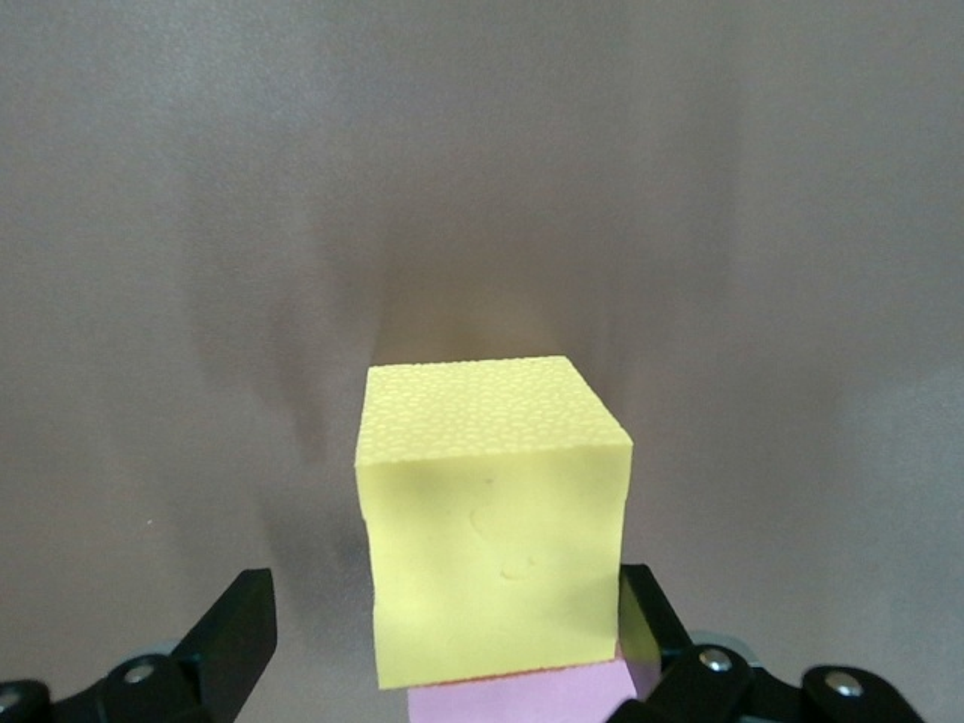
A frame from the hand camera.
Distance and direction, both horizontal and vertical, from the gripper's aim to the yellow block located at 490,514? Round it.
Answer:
1cm right, 3cm up.
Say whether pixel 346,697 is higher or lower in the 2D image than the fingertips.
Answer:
Lower.
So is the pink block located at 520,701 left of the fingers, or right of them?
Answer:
Right.
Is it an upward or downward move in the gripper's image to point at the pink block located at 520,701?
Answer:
Down.
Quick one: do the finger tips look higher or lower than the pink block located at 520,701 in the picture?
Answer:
Higher.
